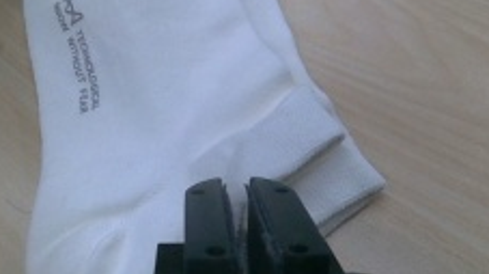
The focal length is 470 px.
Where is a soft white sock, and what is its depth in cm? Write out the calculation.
Position in the image: (177, 106)
Edges: (43, 139), (342, 136)
Size in the image = sqrt((342 - 43)^2 + (139 - 136)^2) = 299 px
Actual size: about 8.9 cm
Depth = focal length * actual size / size in the image = 470 * 8.9 / 299 = 14.0 cm
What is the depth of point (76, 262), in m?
0.105
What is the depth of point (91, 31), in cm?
16.2
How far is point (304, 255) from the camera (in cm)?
7.3
